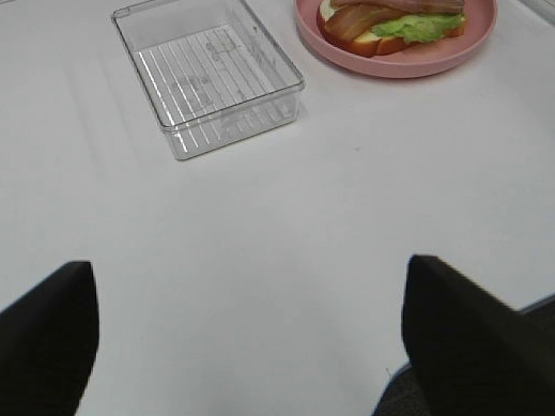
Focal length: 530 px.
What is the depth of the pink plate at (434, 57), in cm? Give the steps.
Actual span: about 20.3 cm
Edges: (296, 13), (496, 13)
Span in the image = 496 - 296 = 200 px
Depth = focal length * actual span / span in the image = 530 * 20.3 / 200 = 53.8 cm
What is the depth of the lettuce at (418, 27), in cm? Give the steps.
Actual span: about 8.9 cm
Edges: (371, 30), (459, 26)
Span in the image = sqrt((459 - 371)^2 + (30 - 26)^2) = 88 px
Depth = focal length * actual span / span in the image = 530 * 8.9 / 88 = 53.6 cm
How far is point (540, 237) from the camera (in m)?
0.403
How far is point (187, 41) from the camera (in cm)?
58.5
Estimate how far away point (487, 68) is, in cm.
53.0
